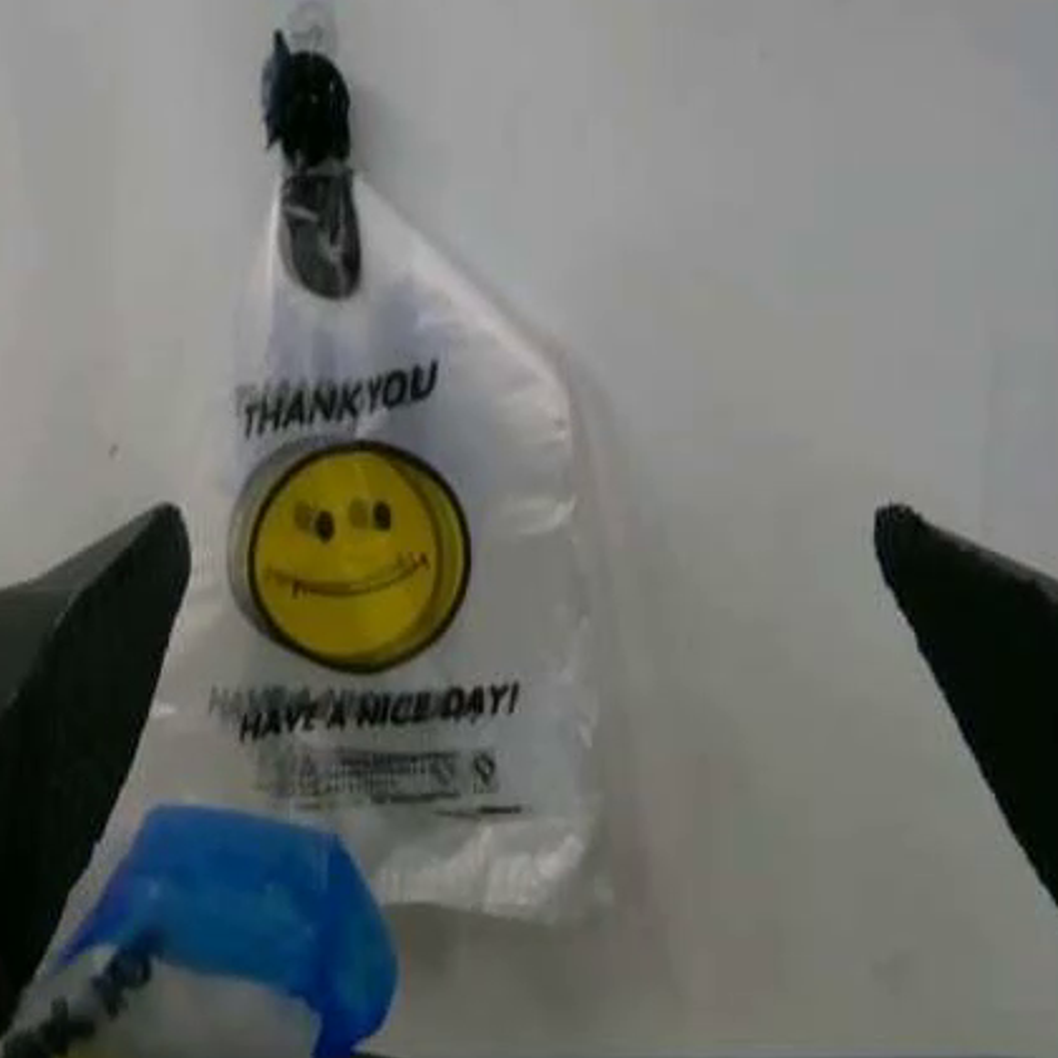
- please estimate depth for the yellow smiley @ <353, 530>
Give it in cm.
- 55.4 cm
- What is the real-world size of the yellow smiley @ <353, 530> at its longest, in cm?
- 16.5 cm
